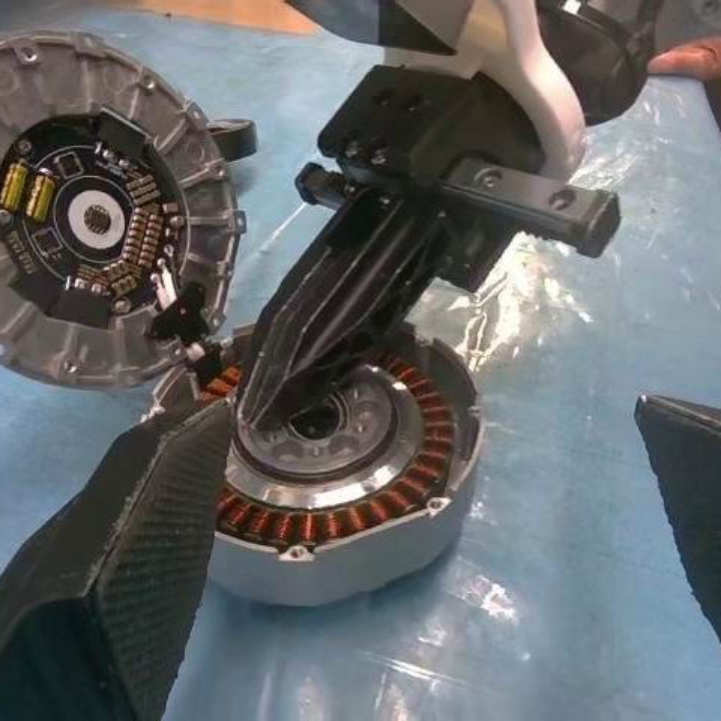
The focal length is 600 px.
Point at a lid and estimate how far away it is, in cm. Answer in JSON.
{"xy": [62, 187], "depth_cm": 13.8}
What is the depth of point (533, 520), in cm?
16.9
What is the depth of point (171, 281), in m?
0.161
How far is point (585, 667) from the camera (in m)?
0.141
